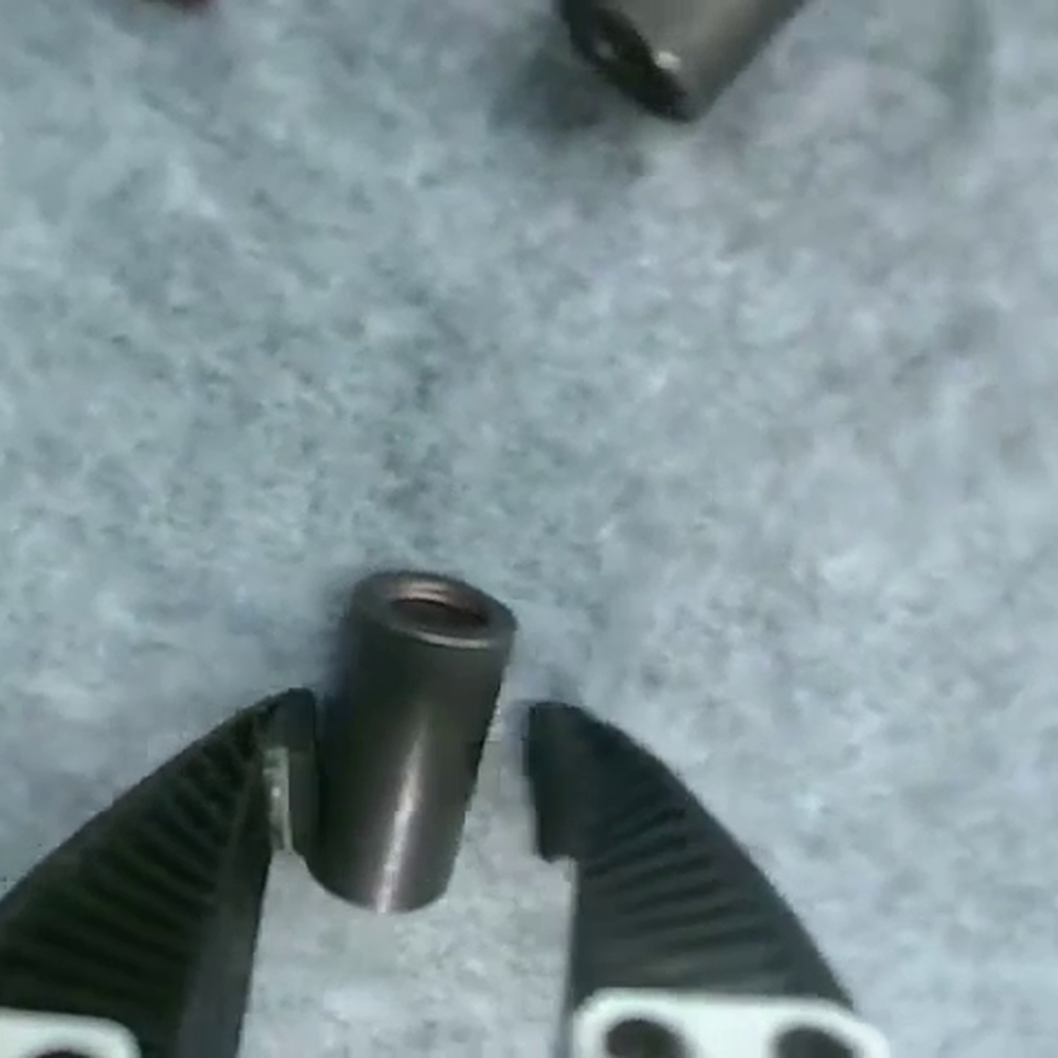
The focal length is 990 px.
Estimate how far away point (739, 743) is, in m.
0.13
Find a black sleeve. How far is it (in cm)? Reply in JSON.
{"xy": [406, 750], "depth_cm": 10.6}
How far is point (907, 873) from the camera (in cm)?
13.5
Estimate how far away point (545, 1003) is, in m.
0.14
